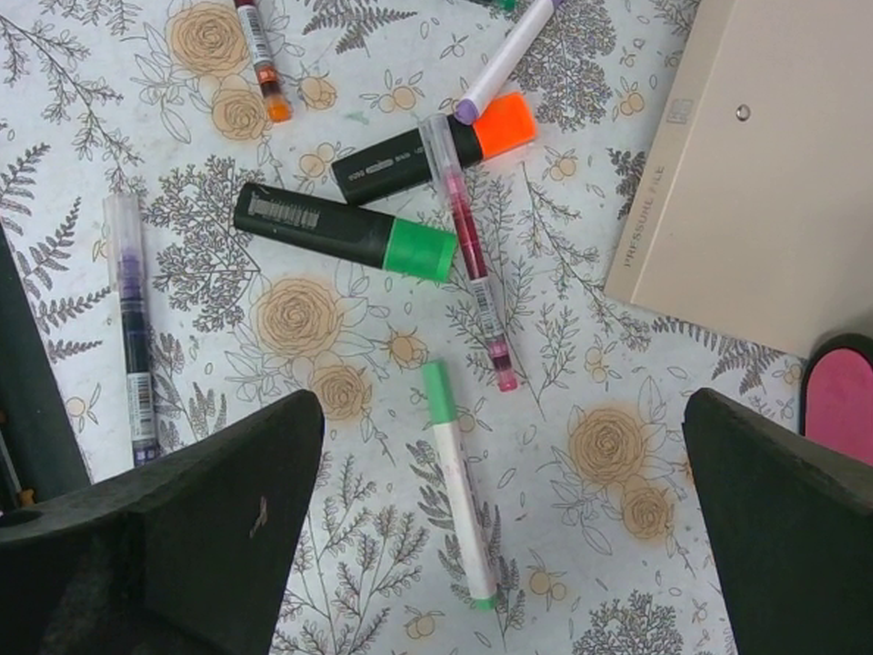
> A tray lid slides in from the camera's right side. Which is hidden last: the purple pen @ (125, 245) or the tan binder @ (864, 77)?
the purple pen
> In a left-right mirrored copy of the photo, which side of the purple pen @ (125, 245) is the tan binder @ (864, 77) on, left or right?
left
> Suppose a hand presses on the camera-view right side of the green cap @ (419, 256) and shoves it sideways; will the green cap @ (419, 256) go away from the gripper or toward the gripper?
away from the gripper
